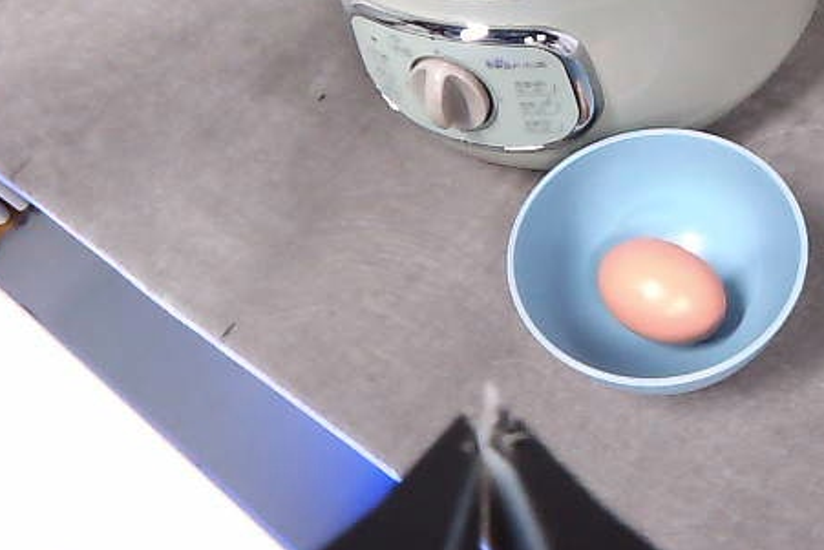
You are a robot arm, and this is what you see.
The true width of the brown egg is 4.0cm.
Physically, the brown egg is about 5.8cm in length.
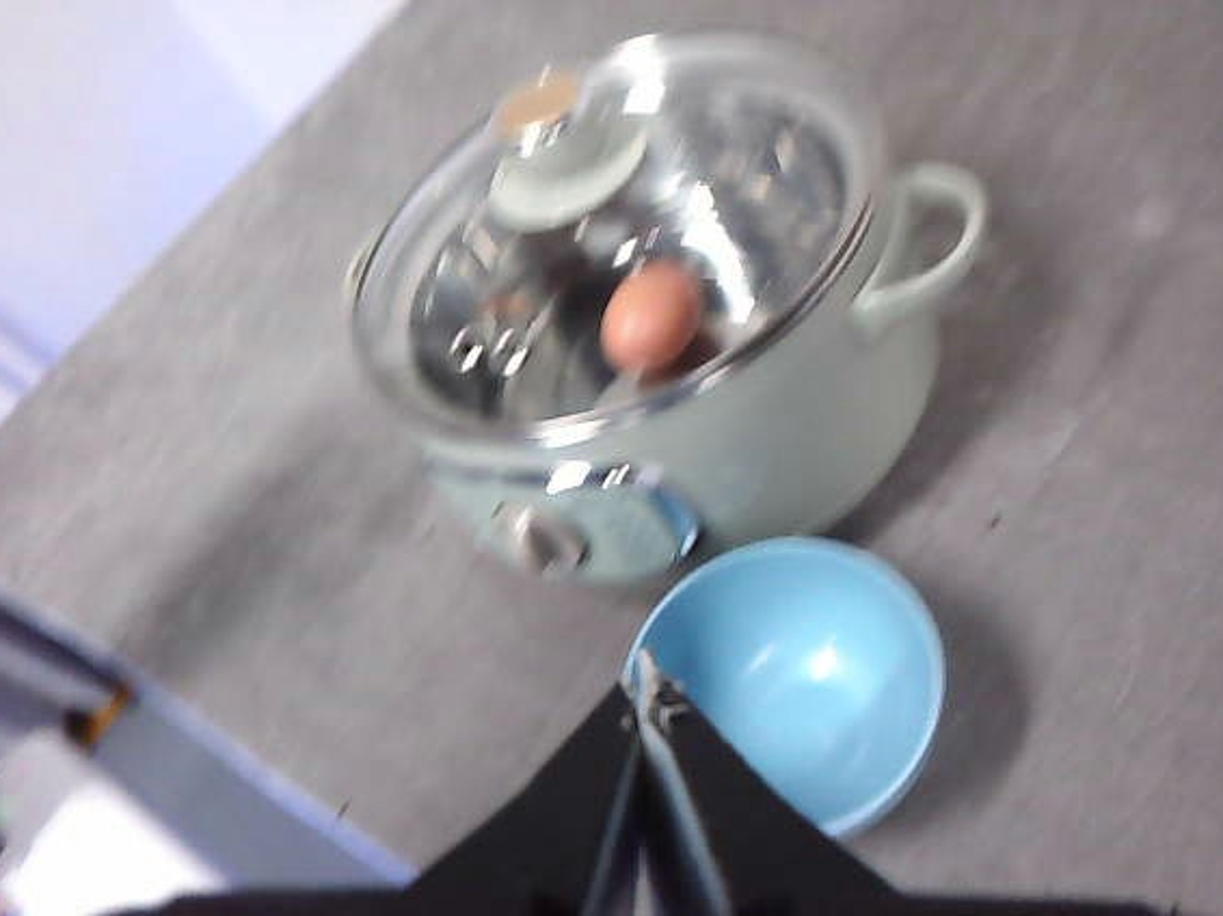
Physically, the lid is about 22.6cm in length.
